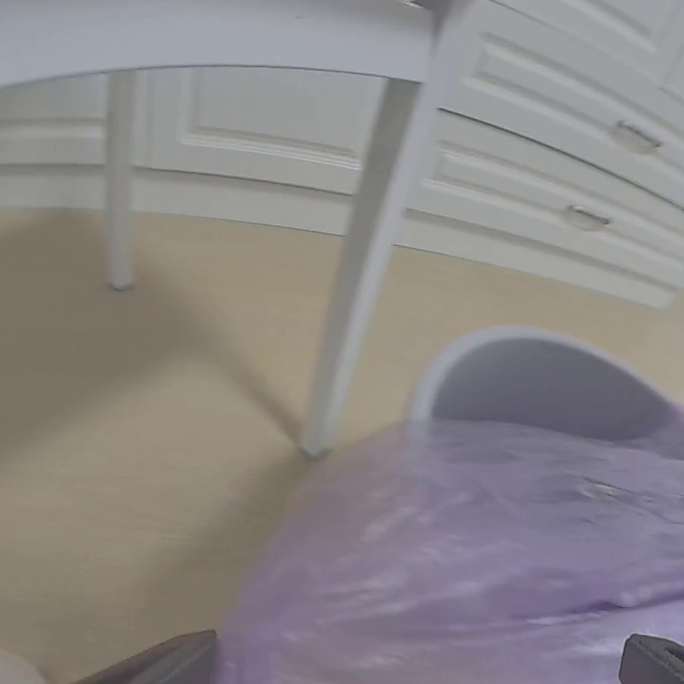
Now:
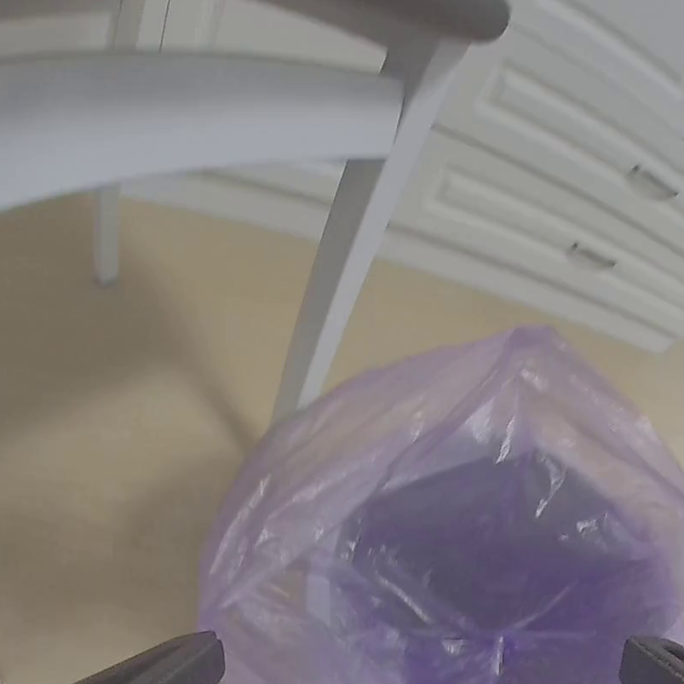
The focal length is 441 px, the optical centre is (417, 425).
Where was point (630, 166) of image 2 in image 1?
[614, 122]
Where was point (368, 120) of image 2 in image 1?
[401, 44]
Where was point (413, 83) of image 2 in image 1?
[441, 13]
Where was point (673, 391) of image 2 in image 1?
[683, 342]
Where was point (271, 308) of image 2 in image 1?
[286, 295]
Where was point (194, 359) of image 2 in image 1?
[218, 348]
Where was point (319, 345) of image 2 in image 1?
[361, 285]
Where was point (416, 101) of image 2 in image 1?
[446, 29]
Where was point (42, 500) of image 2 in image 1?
[79, 496]
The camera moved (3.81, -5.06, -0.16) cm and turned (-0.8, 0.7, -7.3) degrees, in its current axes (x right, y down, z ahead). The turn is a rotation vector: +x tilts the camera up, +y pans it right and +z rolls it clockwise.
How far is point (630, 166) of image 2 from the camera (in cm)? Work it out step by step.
In image 1: (614, 122)
Lens distortion: too large to triangulate
Depth by eye ≈ 63.4 cm
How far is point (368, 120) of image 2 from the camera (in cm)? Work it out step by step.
In image 1: (401, 44)
Lens distortion: too large to triangulate
Depth by eye ≈ 17.1 cm
